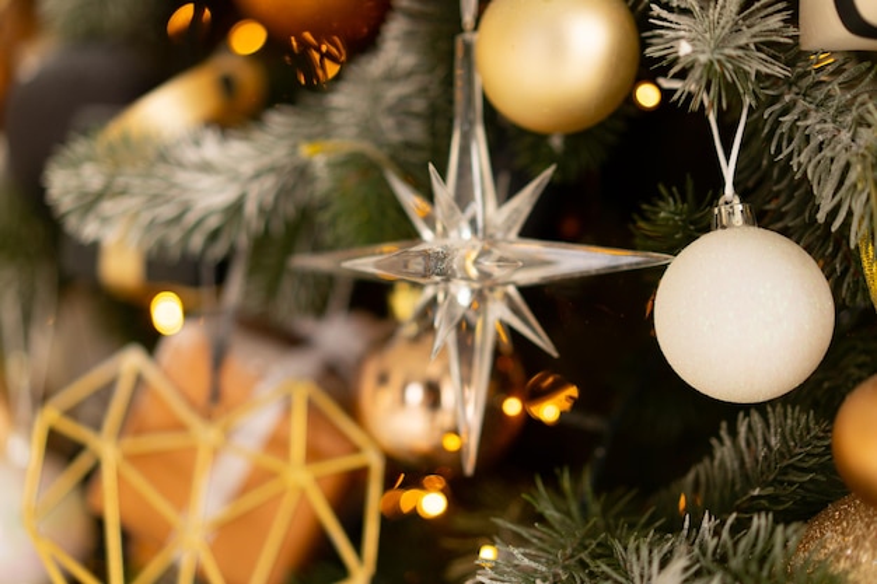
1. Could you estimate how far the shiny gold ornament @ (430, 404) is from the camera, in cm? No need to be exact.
45
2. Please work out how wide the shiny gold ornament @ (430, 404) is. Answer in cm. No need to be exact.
6
